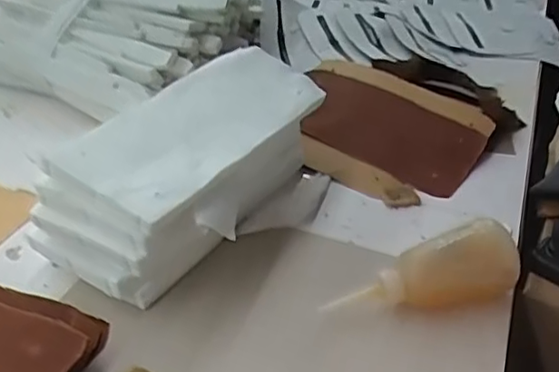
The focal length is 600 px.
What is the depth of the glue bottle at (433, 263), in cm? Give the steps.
Edges: (323, 312), (509, 232)
Real span ≈ 17.0 cm
Span in the image = √((509 − 323)² + (312 − 232)²) = 202 px
Distance from the camera = focal length × real span ÷ span in the image = 600 × 17.0 ÷ 202 = 50.5 cm
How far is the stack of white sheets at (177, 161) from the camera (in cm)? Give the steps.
Edges: (57, 263), (300, 73)
Real span ≈ 28.2 cm
Span in the image = √((300 − 57)² + (263 − 73)²) = 308 px
Distance from the camera = focal length × real span ÷ span in the image = 600 × 28.2 ÷ 308 = 54.9 cm
